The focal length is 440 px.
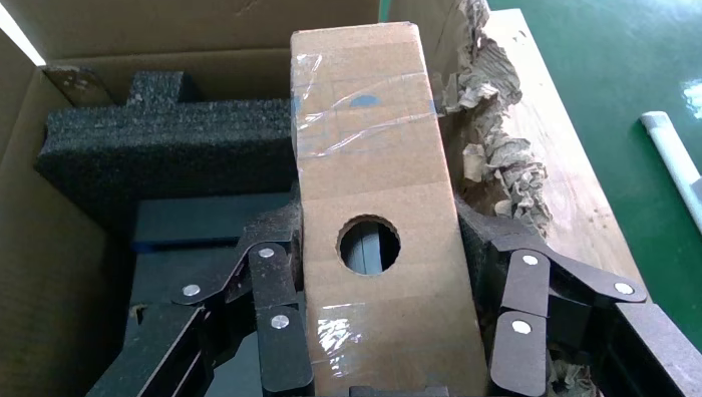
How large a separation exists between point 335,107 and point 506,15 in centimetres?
133.5

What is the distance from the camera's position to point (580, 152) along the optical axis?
1107mm

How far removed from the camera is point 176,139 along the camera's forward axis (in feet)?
1.049

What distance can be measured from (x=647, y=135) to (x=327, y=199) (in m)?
1.421

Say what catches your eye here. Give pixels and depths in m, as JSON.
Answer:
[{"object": "box", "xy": [370, 217], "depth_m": 0.138}]

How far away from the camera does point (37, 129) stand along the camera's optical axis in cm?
33.3

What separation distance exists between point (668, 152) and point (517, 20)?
56.2 centimetres

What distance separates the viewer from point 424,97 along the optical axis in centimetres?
15.4

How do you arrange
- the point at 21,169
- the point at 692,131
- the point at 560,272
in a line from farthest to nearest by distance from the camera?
the point at 692,131 → the point at 21,169 → the point at 560,272

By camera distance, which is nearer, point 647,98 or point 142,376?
point 142,376

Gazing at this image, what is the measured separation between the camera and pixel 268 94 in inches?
15.55

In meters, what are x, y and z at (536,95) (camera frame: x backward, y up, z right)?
(-1.169, 0.276, 0.496)

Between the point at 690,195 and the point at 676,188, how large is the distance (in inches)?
1.59

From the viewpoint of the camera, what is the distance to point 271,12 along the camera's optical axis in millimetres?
327

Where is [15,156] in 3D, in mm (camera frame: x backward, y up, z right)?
(-310, 30, -242)

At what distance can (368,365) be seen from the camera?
12.0 centimetres

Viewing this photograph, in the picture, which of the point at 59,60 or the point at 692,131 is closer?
the point at 59,60

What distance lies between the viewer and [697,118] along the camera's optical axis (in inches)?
51.54
